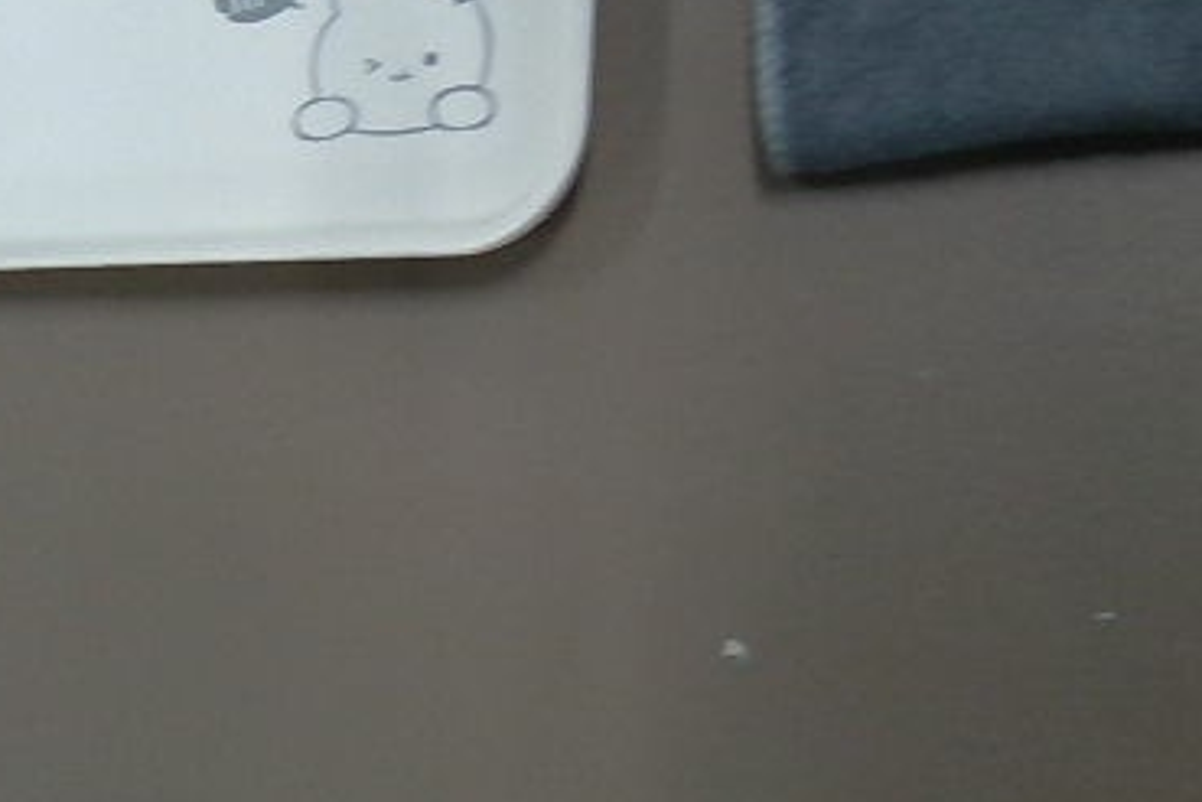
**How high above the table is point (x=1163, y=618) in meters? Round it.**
0.00

